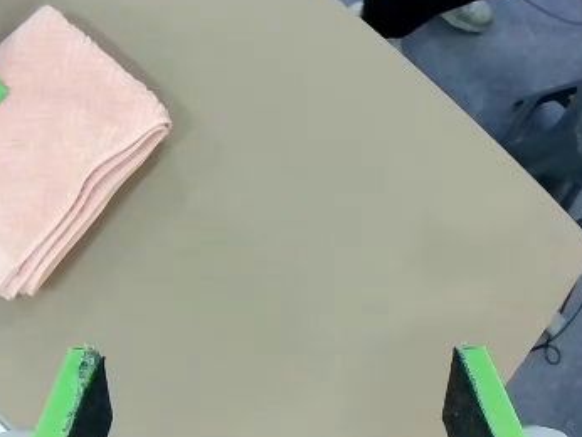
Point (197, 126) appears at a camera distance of 64.5 centimeters.
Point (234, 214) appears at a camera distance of 64.1 centimeters.
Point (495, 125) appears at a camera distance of 174.2 centimeters.
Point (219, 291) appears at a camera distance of 63.0 centimeters.
